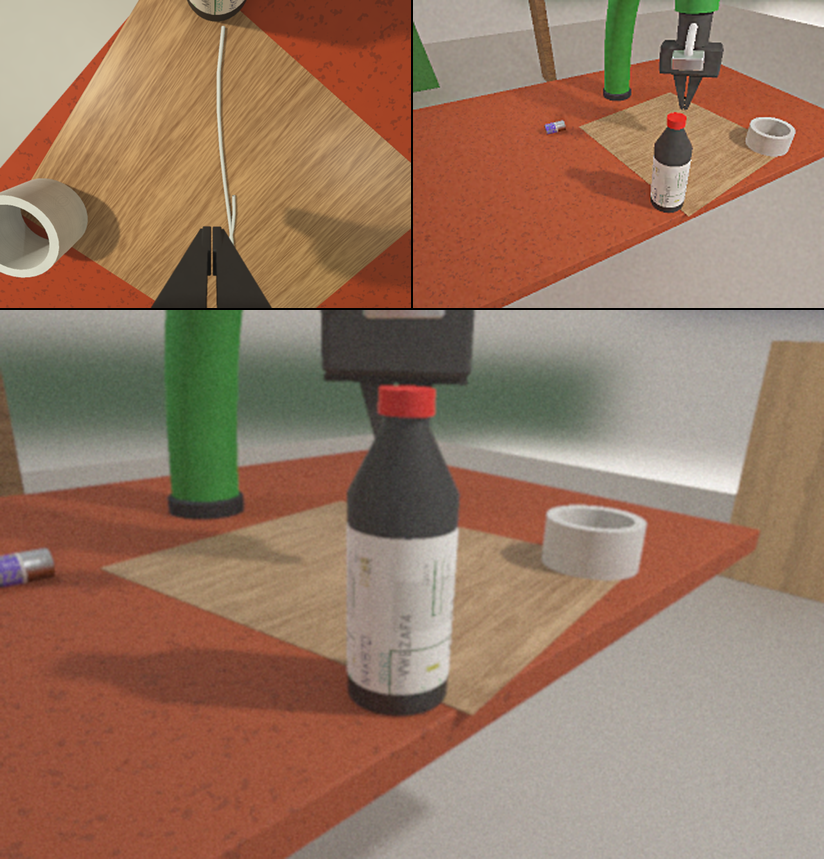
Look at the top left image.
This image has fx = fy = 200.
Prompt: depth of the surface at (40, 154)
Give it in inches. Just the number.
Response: 9.3

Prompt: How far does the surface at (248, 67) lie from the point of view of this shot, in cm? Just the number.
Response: 20.4

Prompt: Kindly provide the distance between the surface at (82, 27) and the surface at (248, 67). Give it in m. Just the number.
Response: 1.038

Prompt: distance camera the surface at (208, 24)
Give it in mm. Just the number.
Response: 196

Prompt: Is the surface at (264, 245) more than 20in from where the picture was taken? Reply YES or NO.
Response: NO

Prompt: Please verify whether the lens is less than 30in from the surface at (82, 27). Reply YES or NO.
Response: NO

